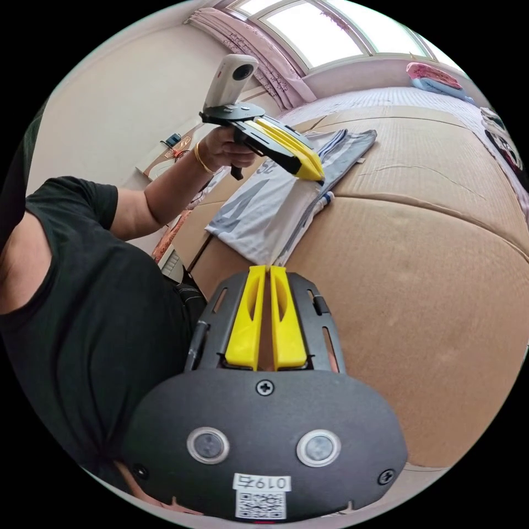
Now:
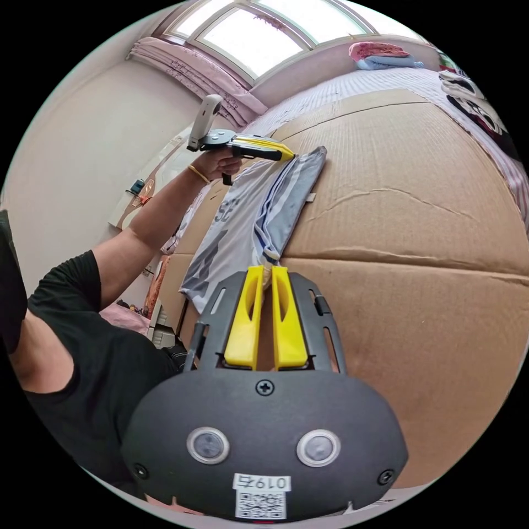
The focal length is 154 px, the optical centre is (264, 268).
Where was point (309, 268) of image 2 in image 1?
[359, 204]
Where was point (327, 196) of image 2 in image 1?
[376, 162]
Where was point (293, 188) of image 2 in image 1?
[345, 152]
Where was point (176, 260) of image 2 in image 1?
[199, 211]
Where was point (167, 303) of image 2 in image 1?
[181, 247]
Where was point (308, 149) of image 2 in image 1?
[359, 131]
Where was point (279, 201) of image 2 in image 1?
[330, 158]
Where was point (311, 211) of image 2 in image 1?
[361, 169]
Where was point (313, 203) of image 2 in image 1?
[363, 164]
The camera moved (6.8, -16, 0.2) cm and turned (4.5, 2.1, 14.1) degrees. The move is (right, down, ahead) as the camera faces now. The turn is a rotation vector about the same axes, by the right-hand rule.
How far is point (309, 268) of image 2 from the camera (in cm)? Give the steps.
Same point in image 1: (359, 204)
Lens distortion: too large to triangulate
Depth by eye ≈ 29.4 cm
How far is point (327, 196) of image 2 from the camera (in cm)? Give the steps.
Same point in image 1: (376, 162)
Lens distortion: too large to triangulate
Depth by eye ≈ 33.4 cm
